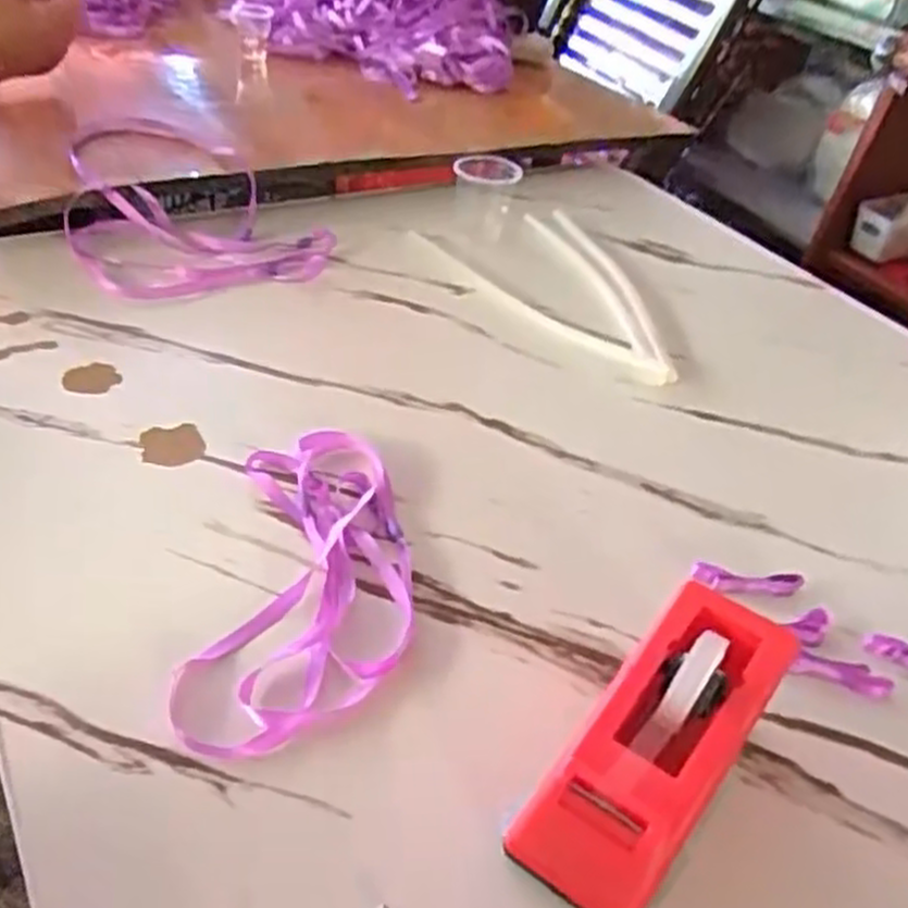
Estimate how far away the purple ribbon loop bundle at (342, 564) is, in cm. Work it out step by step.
Edges: (351, 433), (245, 758)
Actual span: about 19.7 cm
Apparent span = sqrt((351 - 245)^2 + (758 - 433)^2) = 342 px
Focal length: about 850 px
Distance from the camera = focal length * actual span / apparent span = 850 * 19.7 / 342 = 49.0 cm
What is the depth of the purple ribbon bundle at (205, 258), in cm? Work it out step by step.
Edges: (64, 239), (335, 241)
Actual span: about 26.3 cm
Apparent span = sqrt((335 - 64)^2 + (241 - 239)^2) = 271 px
Distance from the camera = focal length * actual span / apparent span = 850 * 26.3 / 271 = 82.5 cm
